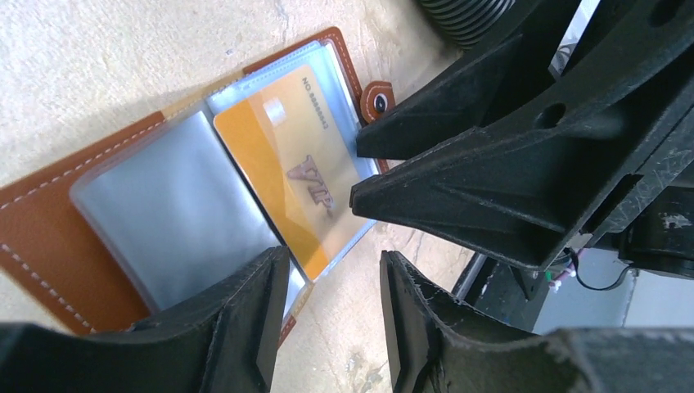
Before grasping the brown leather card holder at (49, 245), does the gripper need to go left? yes
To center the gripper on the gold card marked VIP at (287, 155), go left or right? left
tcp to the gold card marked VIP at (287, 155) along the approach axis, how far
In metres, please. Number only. 0.039
